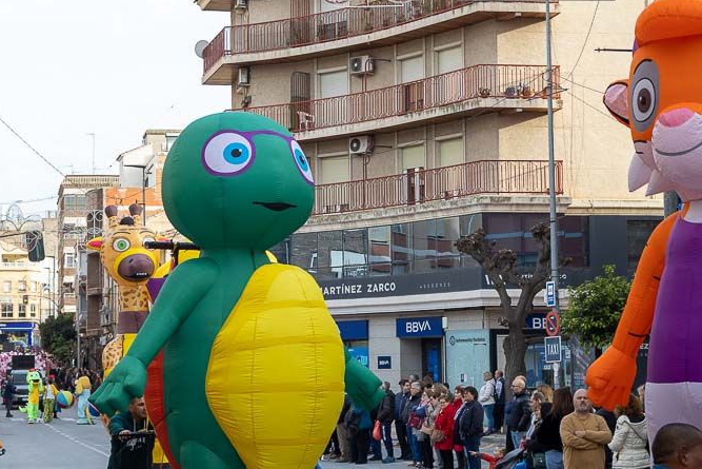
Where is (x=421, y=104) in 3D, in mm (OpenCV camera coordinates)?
(2079, -3833, 46313)

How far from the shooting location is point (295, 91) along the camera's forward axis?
50.3m

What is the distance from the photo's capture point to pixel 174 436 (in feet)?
39.6

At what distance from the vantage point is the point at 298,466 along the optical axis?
1187 cm

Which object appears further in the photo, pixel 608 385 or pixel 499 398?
pixel 499 398

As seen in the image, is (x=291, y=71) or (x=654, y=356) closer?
(x=654, y=356)

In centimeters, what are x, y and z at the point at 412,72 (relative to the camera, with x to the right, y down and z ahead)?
(184, -492, 4747)

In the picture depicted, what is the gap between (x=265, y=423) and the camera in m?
11.6

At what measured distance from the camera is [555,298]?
34.6 meters

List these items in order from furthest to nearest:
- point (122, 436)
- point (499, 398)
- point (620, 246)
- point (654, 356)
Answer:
point (620, 246), point (499, 398), point (122, 436), point (654, 356)

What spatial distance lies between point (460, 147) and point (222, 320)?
1354 inches

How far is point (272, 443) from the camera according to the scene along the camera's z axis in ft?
38.3

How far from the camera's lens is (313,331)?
1185cm

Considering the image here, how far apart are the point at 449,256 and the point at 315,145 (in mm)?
6993

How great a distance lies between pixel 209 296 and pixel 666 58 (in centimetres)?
389

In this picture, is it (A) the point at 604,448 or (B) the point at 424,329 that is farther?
(B) the point at 424,329

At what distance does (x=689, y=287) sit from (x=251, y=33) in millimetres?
41554

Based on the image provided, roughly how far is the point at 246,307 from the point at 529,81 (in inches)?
1302

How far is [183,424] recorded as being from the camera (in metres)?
11.9

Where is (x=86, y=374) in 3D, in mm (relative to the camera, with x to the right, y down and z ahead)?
(-9894, 5250, 57733)

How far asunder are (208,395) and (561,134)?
3428 centimetres

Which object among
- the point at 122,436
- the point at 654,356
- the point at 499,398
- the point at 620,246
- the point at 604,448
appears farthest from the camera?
the point at 620,246

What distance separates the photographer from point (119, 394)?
440 inches
